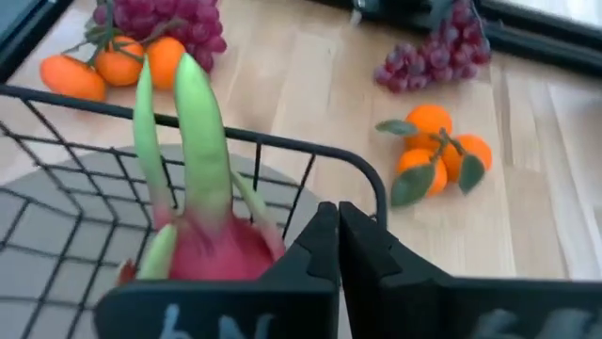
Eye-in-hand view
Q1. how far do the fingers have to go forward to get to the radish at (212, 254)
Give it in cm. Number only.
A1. 1.2

